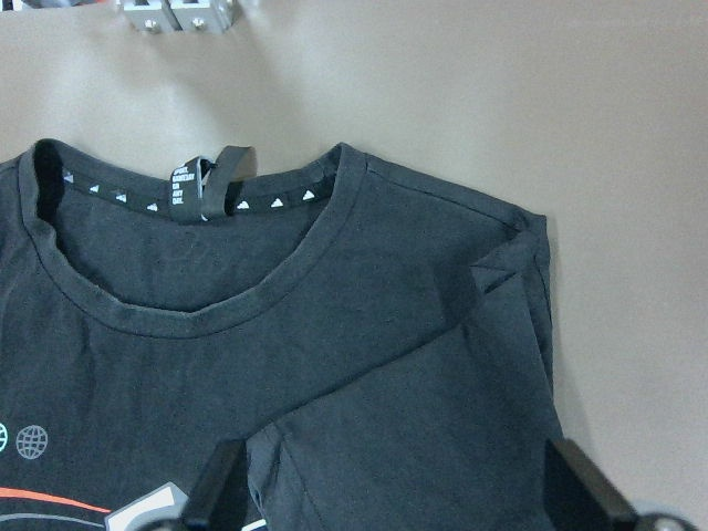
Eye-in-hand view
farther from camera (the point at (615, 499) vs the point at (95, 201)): the point at (95, 201)
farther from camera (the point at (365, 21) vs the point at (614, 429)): the point at (365, 21)
